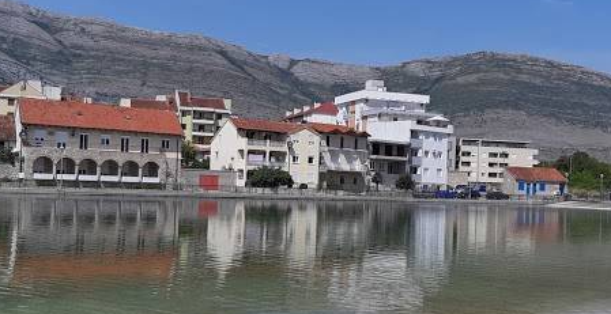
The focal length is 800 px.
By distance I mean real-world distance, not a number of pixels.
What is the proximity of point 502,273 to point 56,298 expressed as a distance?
1633cm

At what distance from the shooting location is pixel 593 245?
45.5 m

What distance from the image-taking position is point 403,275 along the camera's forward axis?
2713 centimetres

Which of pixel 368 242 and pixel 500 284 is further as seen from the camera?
pixel 368 242

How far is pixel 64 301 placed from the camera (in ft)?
63.1

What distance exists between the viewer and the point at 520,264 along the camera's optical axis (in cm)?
3282

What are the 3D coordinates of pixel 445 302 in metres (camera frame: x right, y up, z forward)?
(3.79, -3.93, 21.61)

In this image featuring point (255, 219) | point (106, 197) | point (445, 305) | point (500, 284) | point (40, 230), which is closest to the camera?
point (445, 305)

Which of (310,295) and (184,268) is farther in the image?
(184,268)

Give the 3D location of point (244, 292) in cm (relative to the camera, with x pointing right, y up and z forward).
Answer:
(-166, -369, 2170)

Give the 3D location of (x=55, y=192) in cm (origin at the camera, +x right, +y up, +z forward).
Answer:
(-2404, -341, 7695)

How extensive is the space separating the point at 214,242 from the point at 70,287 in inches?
576

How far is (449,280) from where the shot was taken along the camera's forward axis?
2632 centimetres

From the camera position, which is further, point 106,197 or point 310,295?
point 106,197

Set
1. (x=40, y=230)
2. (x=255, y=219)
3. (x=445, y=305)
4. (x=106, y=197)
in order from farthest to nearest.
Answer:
(x=106, y=197)
(x=255, y=219)
(x=40, y=230)
(x=445, y=305)

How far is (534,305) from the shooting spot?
21853 mm

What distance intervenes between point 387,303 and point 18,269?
11121mm

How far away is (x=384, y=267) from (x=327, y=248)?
673 cm

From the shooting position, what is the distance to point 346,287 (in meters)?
23.7

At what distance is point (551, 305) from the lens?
22010mm

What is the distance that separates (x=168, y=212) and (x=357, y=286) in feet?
115

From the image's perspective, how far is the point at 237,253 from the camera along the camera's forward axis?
31.5 metres

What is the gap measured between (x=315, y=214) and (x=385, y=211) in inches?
529
